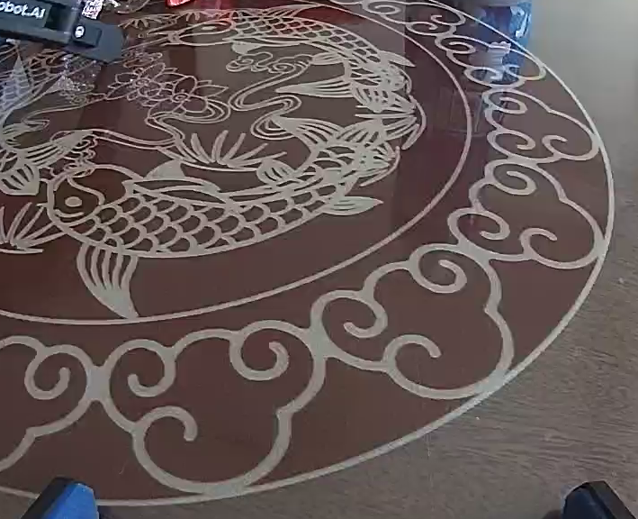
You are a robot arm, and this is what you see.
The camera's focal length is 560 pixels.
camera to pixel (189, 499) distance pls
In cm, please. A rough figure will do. 11 centimeters
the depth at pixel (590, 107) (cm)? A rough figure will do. 23 centimeters
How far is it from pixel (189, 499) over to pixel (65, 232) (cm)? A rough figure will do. 10 centimeters
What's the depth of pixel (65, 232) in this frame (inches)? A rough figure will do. 7 inches
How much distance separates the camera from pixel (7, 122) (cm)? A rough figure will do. 22 centimeters
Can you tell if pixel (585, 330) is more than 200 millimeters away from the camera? No
